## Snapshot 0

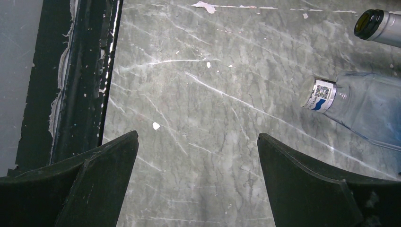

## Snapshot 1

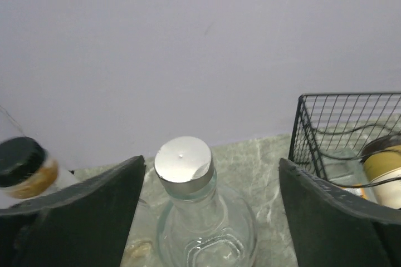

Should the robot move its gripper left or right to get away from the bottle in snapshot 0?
left

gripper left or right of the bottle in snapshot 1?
right

